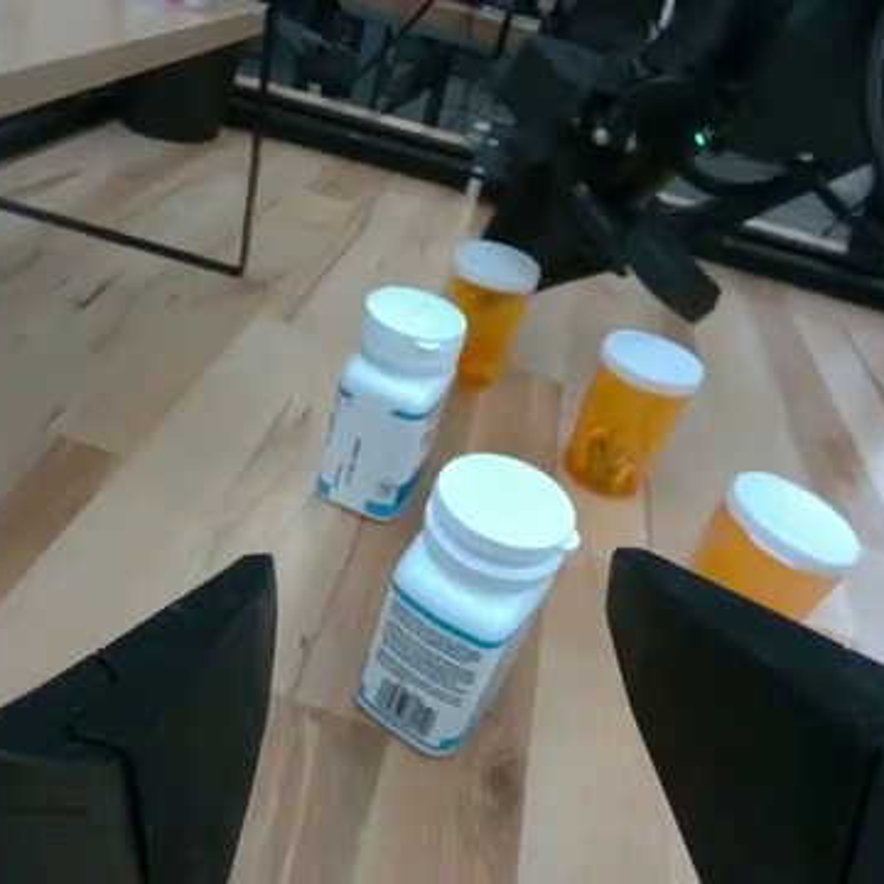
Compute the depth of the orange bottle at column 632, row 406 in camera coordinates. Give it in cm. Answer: 34.7 cm.
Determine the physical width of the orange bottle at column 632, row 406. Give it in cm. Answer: 4.1 cm.
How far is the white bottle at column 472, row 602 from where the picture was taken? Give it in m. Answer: 0.212 m.
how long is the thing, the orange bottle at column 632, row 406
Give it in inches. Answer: 3.0 in.
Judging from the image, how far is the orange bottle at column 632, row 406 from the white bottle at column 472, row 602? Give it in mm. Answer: 172 mm.
